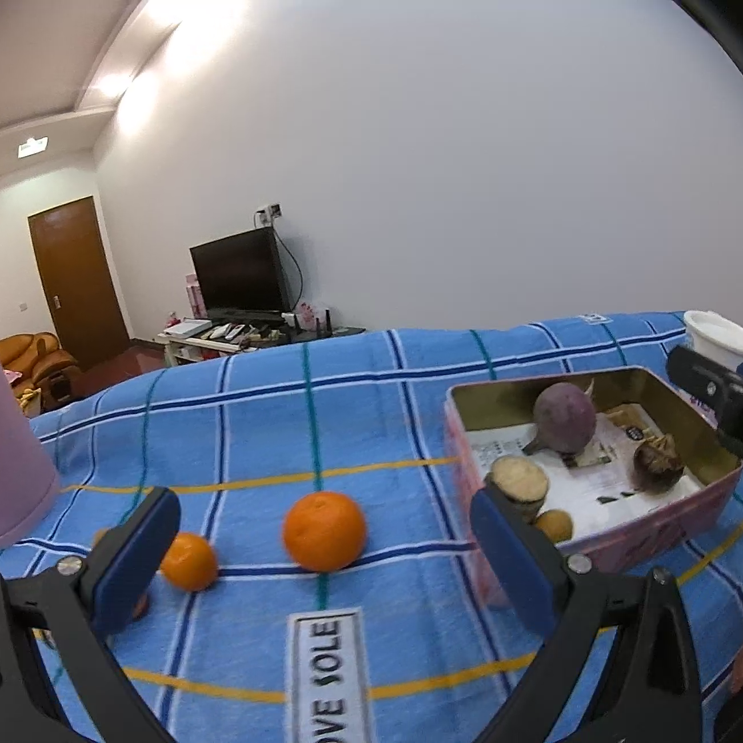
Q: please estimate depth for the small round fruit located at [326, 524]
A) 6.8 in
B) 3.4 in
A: A
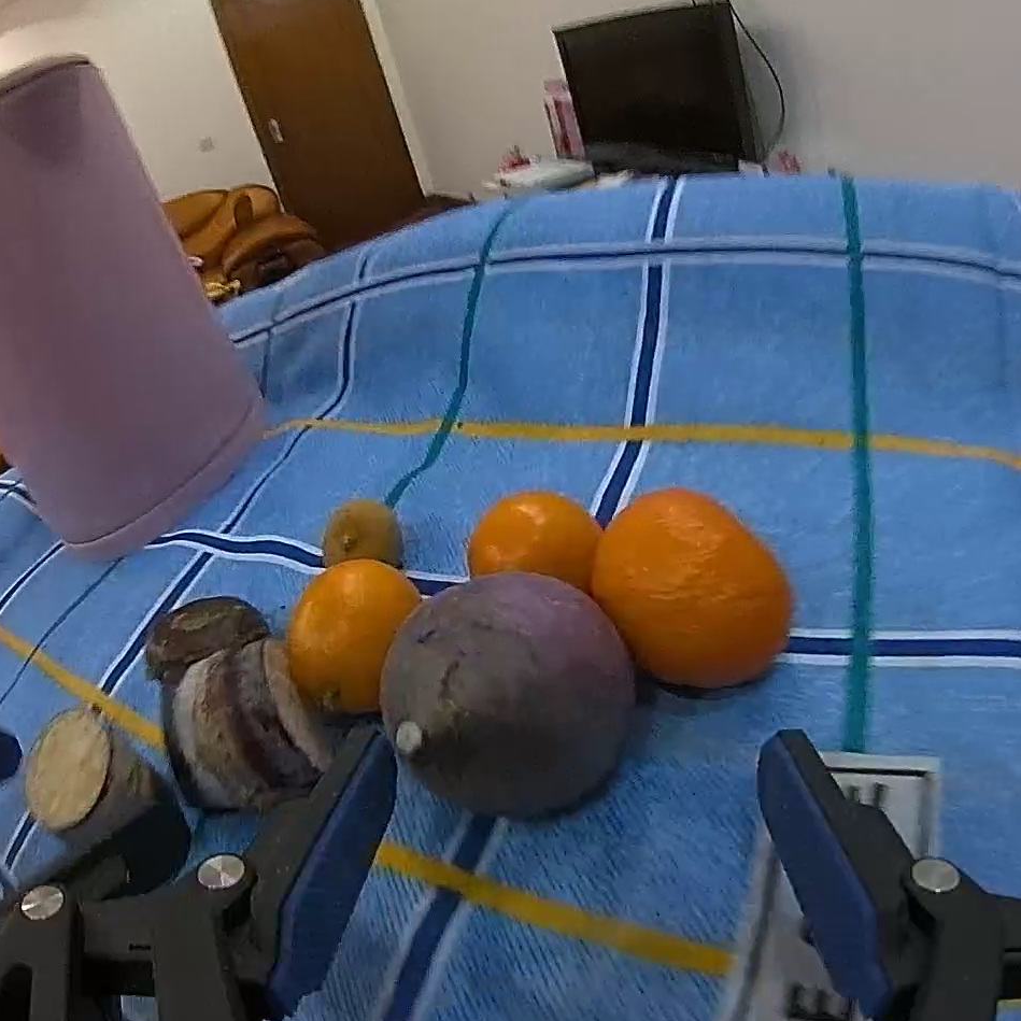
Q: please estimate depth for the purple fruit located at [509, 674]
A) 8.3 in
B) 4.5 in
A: B
